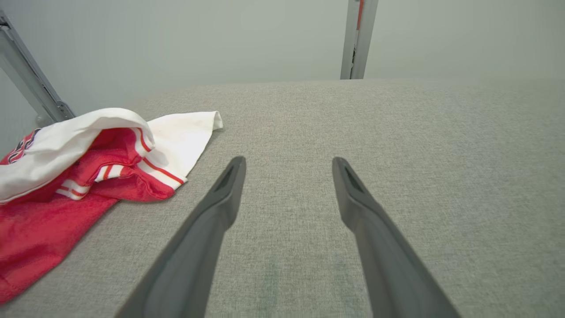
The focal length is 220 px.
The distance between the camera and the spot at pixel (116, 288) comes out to 0.147 m.
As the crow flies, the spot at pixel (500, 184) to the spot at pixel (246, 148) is 0.249 m.
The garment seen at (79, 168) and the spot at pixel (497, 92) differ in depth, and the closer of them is the garment seen at (79, 168).
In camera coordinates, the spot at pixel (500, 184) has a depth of 0.189 m.
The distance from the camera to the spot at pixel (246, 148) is 0.244 m.
